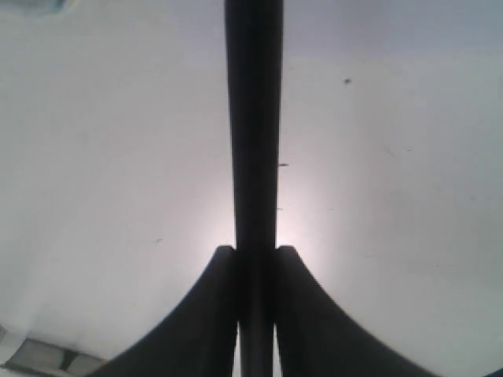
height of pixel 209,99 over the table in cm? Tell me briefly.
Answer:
Relative to the table, the height of pixel 209,99 is 0.0 cm.
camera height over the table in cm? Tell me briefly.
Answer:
The camera is 12.5 cm above the table.
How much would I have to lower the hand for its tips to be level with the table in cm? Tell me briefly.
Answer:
To bring its tips level with the table, the hand must descend 7.5 cm.
